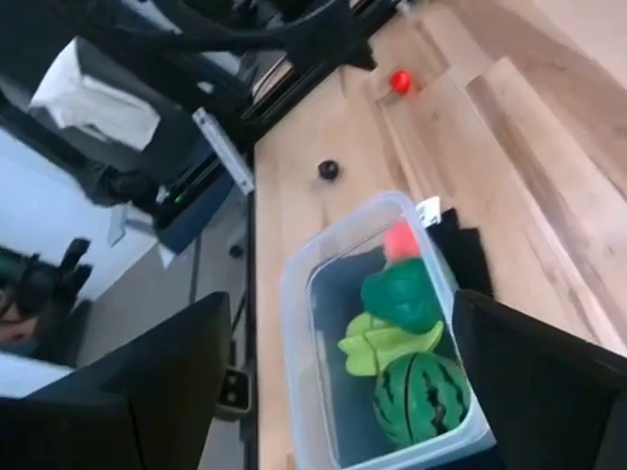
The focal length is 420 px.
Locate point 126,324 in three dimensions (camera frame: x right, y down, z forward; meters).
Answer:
(-1.304, 0.622, 2.925)

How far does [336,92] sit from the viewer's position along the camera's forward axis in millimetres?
581

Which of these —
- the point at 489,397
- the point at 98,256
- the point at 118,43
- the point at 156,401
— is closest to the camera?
the point at 156,401

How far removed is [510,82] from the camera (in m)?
0.374

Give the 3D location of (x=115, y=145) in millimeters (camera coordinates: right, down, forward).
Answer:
(-799, -361, 1698)

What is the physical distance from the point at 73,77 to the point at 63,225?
1.650 m

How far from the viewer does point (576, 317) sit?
0.846 ft

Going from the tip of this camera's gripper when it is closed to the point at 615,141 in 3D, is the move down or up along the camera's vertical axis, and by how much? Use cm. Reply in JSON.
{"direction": "up", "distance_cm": 8.2}

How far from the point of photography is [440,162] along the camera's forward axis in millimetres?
391

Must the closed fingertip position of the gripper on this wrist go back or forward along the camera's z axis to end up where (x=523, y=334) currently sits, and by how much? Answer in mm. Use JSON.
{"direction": "back", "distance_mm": 31}

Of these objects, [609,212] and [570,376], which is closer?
[570,376]

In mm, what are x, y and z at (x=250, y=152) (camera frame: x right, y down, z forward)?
(-104, -136, 696)

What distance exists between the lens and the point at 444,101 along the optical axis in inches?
16.63

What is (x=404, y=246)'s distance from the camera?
288 millimetres

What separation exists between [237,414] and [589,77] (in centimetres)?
41.4

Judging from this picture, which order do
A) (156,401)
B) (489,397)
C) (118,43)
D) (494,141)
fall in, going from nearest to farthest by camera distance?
1. (156,401)
2. (489,397)
3. (494,141)
4. (118,43)

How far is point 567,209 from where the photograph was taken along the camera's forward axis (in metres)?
0.290

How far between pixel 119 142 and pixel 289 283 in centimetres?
161.9

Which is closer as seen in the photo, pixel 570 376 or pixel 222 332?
pixel 570 376

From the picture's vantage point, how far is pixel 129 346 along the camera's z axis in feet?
0.243

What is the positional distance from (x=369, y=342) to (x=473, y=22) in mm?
355

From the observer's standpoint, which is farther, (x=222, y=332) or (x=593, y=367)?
(x=222, y=332)

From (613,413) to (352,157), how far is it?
1.474 feet

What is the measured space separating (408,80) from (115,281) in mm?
3466

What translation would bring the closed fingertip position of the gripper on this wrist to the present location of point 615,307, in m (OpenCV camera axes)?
(0.166, 0.023, 0.137)

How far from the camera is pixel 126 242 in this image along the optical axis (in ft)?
10.244

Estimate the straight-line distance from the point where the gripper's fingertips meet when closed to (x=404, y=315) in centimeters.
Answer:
16.2
